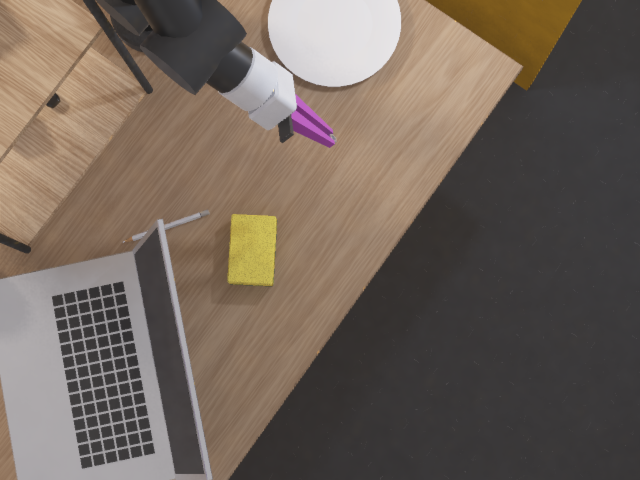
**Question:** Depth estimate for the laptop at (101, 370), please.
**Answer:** 1.63 m

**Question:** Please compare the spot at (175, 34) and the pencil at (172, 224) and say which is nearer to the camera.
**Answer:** the spot at (175, 34)

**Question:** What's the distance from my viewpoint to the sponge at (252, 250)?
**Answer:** 1.63 m

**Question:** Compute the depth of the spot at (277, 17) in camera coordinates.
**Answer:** 1.69 m

